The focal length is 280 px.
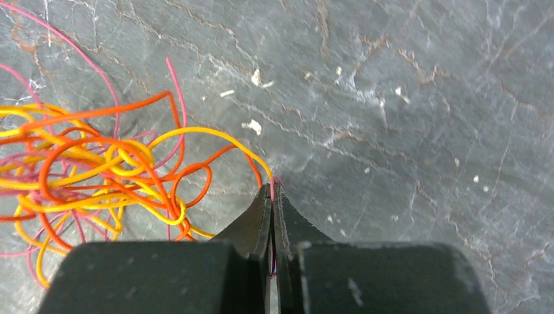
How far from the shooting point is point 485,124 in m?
0.140

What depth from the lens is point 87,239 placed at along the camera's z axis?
172 millimetres

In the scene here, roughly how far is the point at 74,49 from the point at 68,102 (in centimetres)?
3.0

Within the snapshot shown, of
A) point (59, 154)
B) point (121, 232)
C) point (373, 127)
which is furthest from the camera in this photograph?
point (121, 232)

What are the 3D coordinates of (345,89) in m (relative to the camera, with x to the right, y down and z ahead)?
(0.036, -0.035, 0.144)

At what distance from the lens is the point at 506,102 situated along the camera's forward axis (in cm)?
13.8

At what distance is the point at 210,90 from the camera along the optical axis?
0.151 meters

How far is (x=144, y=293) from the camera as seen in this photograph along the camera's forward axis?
31 mm

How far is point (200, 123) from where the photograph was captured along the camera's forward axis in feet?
0.506

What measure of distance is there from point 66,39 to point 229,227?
0.147 meters

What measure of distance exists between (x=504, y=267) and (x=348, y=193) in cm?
9.3

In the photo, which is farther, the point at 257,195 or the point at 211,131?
the point at 211,131

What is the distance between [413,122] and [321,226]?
7.3 cm

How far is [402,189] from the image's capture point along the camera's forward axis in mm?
149

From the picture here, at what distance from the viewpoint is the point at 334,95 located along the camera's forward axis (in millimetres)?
145

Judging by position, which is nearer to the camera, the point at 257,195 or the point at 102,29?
the point at 257,195

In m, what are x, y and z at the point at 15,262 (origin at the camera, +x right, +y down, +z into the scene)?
(-0.167, 0.067, 0.180)
